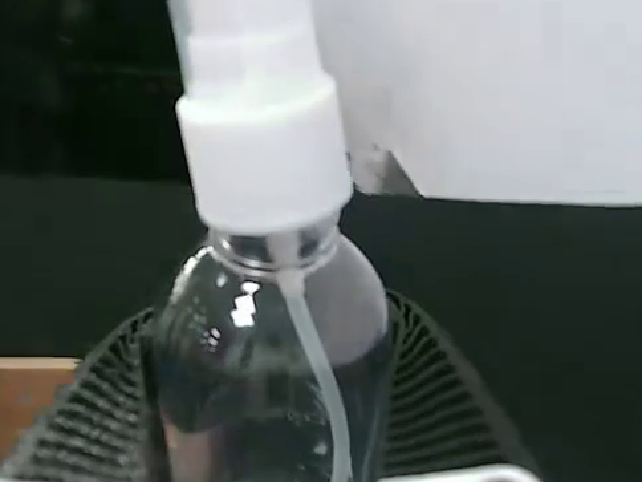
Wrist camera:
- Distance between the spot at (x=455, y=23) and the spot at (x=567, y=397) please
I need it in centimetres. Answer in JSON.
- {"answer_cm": 80.1}
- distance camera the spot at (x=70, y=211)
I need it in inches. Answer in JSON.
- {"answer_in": 16.1}
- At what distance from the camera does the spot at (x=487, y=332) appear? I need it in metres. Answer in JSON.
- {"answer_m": 0.351}
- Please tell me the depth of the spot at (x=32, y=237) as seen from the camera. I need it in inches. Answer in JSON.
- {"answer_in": 15.0}
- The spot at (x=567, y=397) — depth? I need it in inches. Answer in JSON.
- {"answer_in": 12.5}
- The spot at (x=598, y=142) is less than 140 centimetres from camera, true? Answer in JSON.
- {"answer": true}
